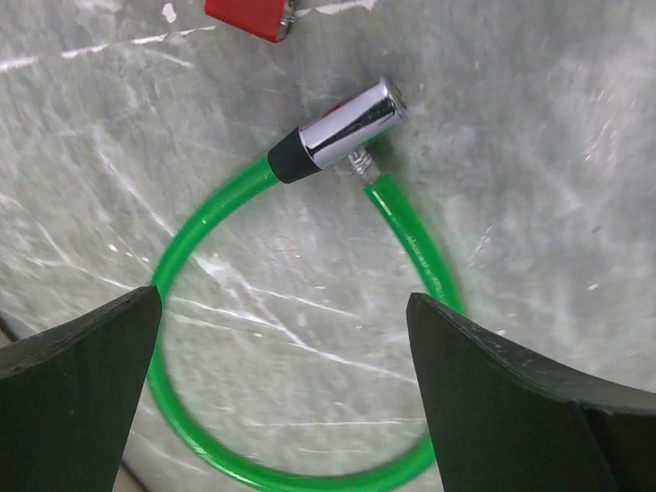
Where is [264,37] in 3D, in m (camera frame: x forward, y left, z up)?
(0.169, 0.024, 0.080)

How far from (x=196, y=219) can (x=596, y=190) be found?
176 millimetres

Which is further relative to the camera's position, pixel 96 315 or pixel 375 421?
pixel 375 421

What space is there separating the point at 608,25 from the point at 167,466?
35.8 centimetres

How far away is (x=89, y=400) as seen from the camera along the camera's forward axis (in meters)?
0.098

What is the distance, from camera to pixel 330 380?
0.822ft

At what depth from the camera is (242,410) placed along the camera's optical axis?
10.86 inches

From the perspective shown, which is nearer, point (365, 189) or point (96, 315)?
point (96, 315)

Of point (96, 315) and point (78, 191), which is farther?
point (78, 191)

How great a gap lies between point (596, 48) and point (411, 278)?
0.115 meters

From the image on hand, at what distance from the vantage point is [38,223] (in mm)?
247

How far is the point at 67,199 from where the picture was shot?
0.236 m

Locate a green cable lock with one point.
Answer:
(350,128)

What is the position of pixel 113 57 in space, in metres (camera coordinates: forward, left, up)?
(0.198, 0.099, 0.087)

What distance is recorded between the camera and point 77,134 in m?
0.218

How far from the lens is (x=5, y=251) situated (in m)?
0.261

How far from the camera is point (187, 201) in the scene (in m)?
0.222

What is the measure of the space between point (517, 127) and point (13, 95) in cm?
24.0
